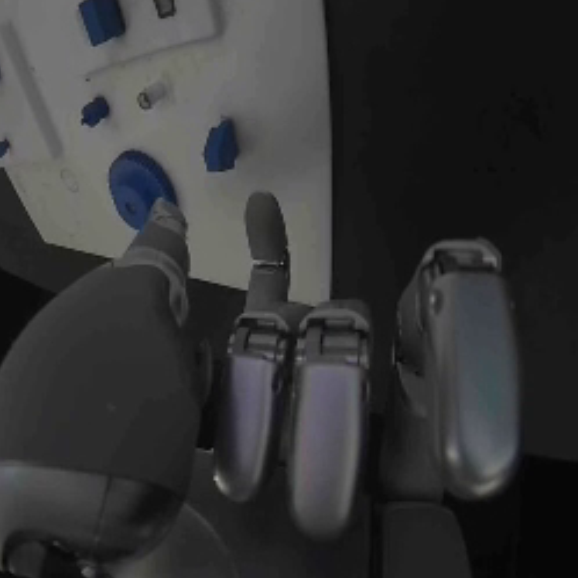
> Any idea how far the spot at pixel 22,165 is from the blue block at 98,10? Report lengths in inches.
about 9.7 inches
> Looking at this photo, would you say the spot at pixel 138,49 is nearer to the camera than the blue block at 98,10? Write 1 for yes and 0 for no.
0
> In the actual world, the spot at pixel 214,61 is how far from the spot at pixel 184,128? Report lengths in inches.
about 1.8 inches
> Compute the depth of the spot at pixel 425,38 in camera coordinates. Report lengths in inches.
about 4.9 inches
